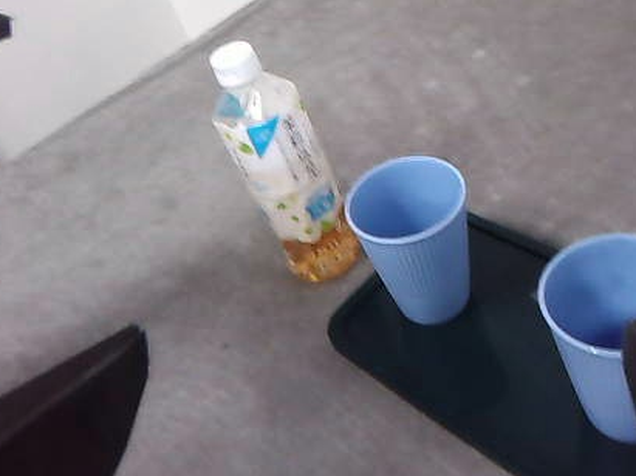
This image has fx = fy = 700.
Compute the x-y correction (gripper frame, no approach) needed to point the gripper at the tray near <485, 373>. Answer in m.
0.068 m right and 0.225 m down
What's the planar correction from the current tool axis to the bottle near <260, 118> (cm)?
8.6 cm left and 6.3 cm down
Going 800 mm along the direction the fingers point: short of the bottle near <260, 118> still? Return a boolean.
false
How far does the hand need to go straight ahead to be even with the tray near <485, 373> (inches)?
11.5 in
